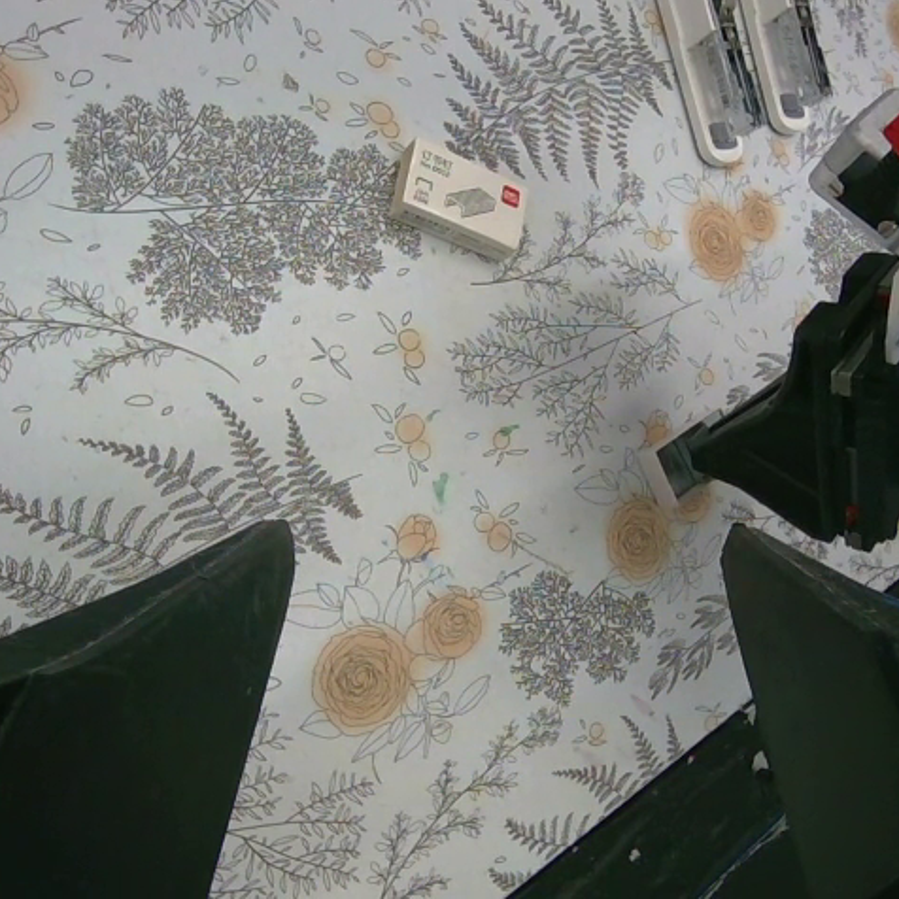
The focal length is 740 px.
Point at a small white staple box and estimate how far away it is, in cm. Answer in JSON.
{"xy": [448, 195], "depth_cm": 30.2}
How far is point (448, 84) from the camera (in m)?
0.325
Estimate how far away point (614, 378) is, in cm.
36.0
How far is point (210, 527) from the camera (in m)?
0.259
